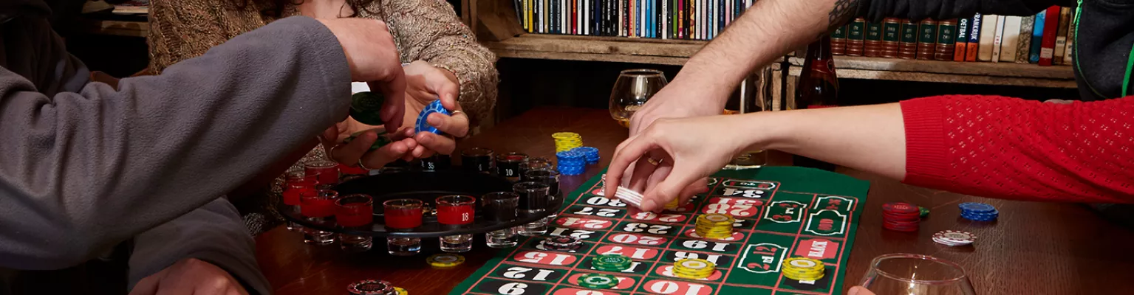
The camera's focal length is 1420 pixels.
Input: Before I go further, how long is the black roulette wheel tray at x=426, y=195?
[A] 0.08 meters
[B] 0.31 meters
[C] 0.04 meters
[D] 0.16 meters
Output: [B] 0.31 meters
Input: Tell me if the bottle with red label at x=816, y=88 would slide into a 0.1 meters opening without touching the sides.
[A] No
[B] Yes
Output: [B] Yes
